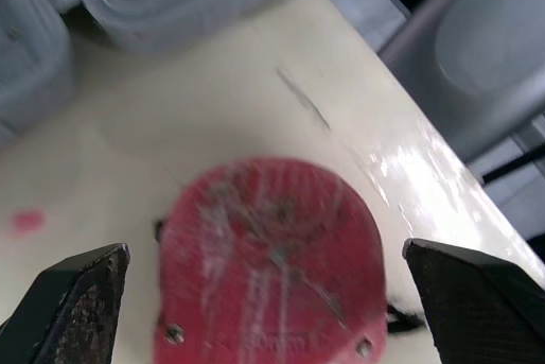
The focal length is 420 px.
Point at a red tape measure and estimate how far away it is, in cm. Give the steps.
Pixel: (265, 266)
Endpoints: (159, 271), (383, 271)
Span in the image = 383 - 159 = 224 px
Actual span ~ 5.1 cm
Distance from the camera = focal length * actual span / span in the image = 420 * 5.1 / 224 = 9.6 cm
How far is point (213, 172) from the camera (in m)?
0.101
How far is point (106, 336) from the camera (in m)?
0.086
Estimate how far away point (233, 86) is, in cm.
12.5
